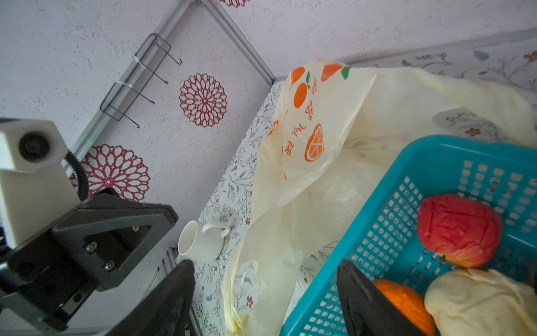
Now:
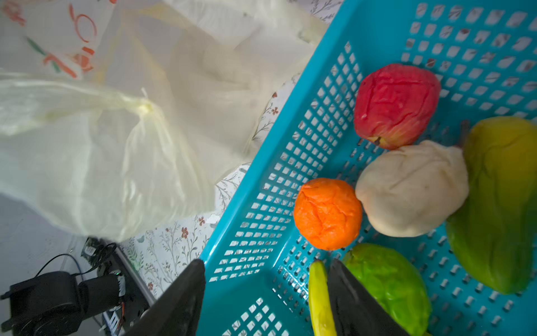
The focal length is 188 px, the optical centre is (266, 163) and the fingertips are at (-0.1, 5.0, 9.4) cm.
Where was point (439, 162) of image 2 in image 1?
[509, 297]
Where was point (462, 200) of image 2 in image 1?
out of view
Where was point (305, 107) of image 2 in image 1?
[373, 221]
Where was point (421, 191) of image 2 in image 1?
[492, 322]
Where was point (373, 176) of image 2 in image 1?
[441, 294]
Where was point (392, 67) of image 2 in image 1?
[450, 198]
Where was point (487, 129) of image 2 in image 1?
out of view
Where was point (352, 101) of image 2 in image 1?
[415, 214]
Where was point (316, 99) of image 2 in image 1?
[381, 215]
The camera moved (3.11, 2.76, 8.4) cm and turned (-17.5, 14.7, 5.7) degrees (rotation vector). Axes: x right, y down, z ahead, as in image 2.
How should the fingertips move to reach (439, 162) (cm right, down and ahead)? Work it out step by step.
Match in image 1: (509, 297)
Lens distortion: small
With the camera's turn undone = (509, 297) rotated by (17.5, -14.7, -5.7) degrees = (399, 191)
Disparity in x = 399 − 439 = -40 px
Pixels from centre = 399 − 266 = 133 px
Depth = (focal length × move right − pixels from centre × move ahead) / disparity = (188 × 3.11 − 133 × 8.4) / (-40) = (584.68 − 1117.2) / (-40) = -532.52 / (-40) = 13.3 cm
Right of the camera = (x − centre x) × depth / focal length = (439 − 266) × 13.3 / 188 = 12.2 cm
Down from the camera = (y − centre y) × depth / focal length = (162 − 163) × 13.3 / 188 = -0.1 cm
From the fingertips = (right, down, depth) − fingertips = (12.2, -0.1, 13.3) − (-0.1, 5.0, 9.4) = (12.3, -5.1, 3.9) cm
Between the fingers? no
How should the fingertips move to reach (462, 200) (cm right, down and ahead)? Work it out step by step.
Match in image 1: out of view, so can't triangulate
Depth by eye ≈ 13.8 cm
Right of the camera ≈ 14.4 cm
Down from the camera ≈ 2.5 cm
From the fingertips = (right, down, depth) − fingertips = (14.4, 2.5, 13.8) − (-0.1, 5.0, 9.4) = (14.5, -2.5, 4.4) cm
Between the fingers? no
